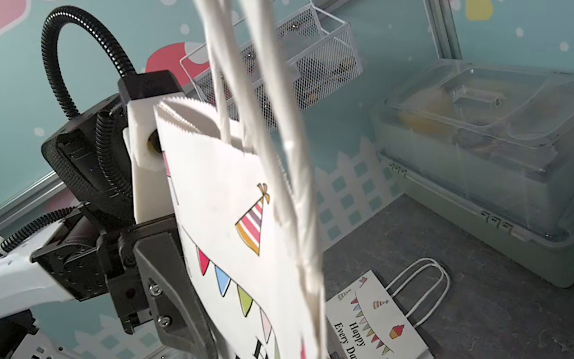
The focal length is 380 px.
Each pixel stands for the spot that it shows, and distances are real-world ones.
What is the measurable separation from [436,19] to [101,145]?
72.0 cm

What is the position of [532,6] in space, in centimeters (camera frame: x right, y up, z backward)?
(38.5, 24.9, -58.7)

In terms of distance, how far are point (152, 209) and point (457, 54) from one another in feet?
2.485

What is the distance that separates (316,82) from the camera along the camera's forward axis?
2.012 feet

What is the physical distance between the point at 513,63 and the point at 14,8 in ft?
2.692

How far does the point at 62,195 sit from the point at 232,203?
679mm

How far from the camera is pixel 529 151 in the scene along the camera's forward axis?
1.502 feet

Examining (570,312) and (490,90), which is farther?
(490,90)

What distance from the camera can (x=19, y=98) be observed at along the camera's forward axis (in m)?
0.639

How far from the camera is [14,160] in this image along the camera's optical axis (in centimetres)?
66.3

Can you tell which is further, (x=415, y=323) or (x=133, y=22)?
(x=133, y=22)

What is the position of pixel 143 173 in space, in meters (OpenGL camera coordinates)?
(-0.083, 0.002, -0.225)

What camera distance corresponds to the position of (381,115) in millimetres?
748

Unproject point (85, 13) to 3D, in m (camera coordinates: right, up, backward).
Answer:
(-0.109, 0.083, -0.218)

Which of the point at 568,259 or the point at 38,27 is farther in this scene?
the point at 38,27

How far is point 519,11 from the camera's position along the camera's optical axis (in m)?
0.616

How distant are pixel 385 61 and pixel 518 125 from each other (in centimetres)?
34.6

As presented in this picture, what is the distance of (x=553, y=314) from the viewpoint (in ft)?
1.624

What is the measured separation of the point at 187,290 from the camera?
0.645ft

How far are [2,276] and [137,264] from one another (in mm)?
224

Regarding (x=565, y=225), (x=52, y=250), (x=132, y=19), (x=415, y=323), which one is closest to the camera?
(x=52, y=250)

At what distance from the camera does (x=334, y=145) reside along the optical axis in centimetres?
82.0

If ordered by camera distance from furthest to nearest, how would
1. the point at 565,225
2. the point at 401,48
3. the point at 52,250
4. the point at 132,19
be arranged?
1. the point at 401,48
2. the point at 132,19
3. the point at 565,225
4. the point at 52,250
